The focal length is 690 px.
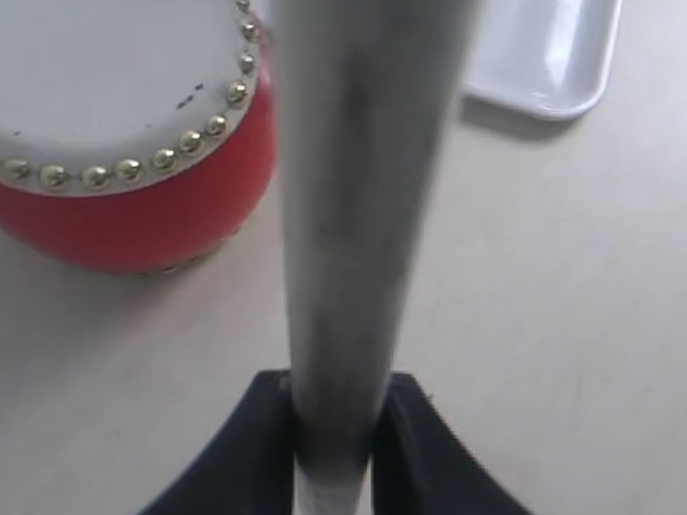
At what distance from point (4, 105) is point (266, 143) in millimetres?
95

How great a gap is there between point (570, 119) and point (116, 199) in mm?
254

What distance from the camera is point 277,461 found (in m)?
0.091

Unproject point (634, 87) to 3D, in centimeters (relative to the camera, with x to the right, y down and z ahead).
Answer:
(16.5, -9.7, 39.3)

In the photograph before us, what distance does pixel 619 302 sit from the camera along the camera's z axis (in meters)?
0.346

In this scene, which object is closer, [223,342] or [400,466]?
[400,466]

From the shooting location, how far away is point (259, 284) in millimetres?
331

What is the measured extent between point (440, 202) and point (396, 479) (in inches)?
10.83

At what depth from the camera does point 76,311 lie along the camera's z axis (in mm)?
318

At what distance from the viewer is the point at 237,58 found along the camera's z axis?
0.250 m

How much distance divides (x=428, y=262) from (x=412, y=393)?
23.9 cm

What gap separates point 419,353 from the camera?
1.073ft

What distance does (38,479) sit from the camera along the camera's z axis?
291mm

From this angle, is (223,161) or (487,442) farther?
(487,442)

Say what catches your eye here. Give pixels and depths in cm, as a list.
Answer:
- white tray [561,18]: 40.4 cm
- red drum [84,88]: 23.6 cm

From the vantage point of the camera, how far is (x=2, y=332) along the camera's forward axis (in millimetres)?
311

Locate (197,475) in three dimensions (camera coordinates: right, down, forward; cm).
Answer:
(-1.7, 2.6, 8.3)

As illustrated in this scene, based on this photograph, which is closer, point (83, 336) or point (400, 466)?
point (400, 466)
